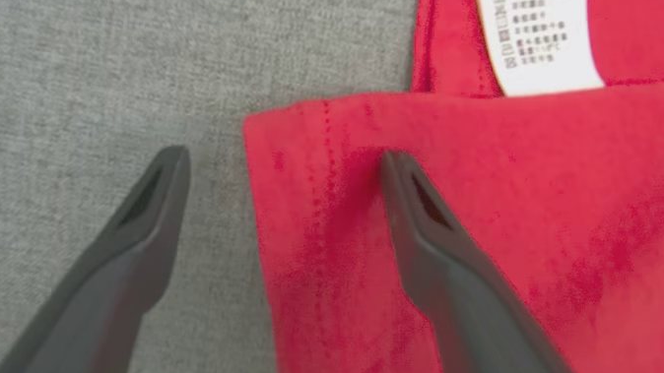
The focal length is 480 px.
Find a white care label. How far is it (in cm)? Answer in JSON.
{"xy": [538, 26], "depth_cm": 11.3}
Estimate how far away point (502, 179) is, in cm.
11.1
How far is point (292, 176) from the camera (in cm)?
10.8
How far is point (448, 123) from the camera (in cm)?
11.0
